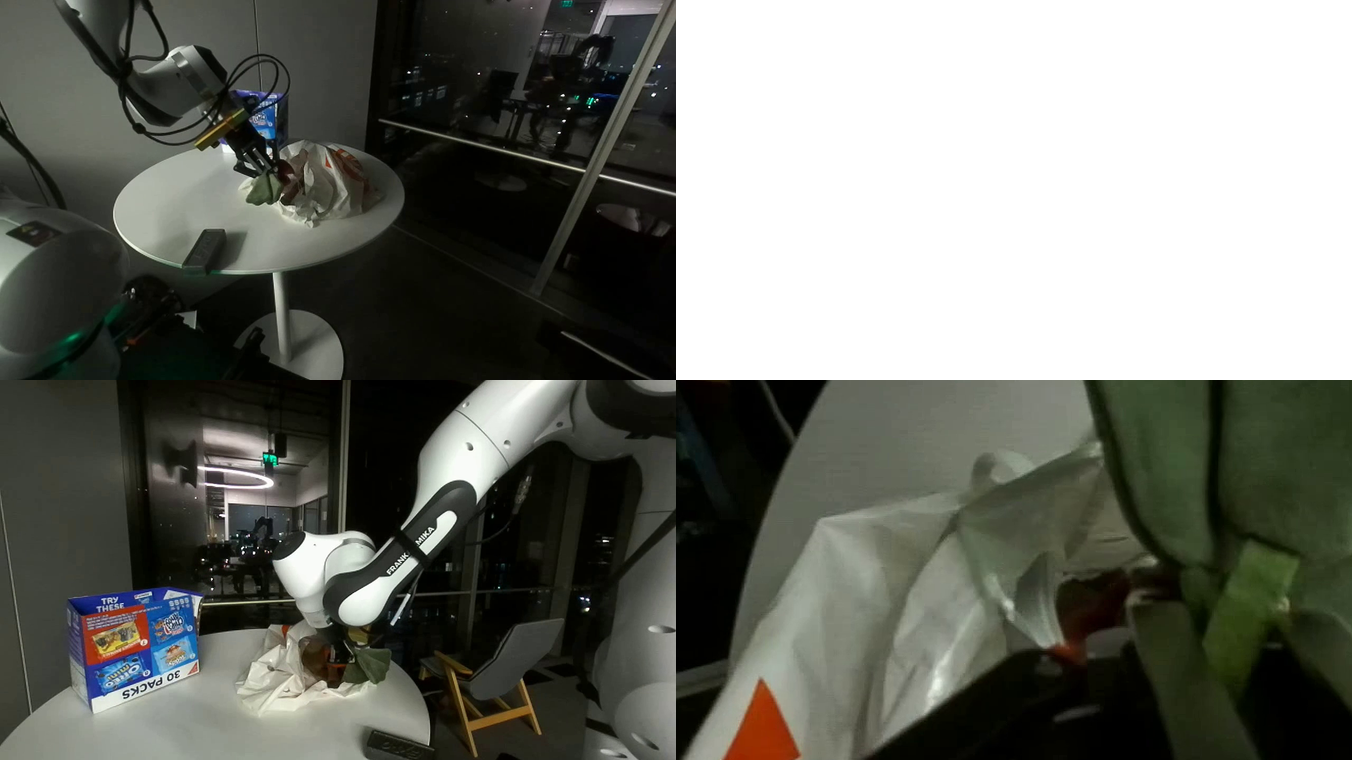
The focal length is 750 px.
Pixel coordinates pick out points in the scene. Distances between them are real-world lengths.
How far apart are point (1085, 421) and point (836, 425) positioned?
0.169 meters

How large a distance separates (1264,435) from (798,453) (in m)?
0.369

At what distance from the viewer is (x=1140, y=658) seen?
0.381 ft

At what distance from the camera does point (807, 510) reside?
448mm

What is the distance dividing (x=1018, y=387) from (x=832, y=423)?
136mm

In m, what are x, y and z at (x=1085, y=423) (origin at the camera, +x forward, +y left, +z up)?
(0.314, -0.030, 0.062)

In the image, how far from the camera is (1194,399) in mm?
129

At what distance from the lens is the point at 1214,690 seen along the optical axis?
10.6cm

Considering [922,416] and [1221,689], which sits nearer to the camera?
[1221,689]

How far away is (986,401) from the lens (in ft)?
1.146

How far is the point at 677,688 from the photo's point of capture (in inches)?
71.09

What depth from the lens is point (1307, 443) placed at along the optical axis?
12.2 centimetres

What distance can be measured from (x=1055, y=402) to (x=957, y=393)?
6.1 centimetres

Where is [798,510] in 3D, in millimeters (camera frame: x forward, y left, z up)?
(454, 128, 36)

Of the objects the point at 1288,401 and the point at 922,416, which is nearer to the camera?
the point at 1288,401

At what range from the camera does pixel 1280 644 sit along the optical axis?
13.2cm

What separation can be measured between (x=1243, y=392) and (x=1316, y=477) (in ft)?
0.063

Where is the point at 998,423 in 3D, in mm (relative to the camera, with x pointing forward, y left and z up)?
(346, 7, 69)

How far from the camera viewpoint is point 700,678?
1856 millimetres
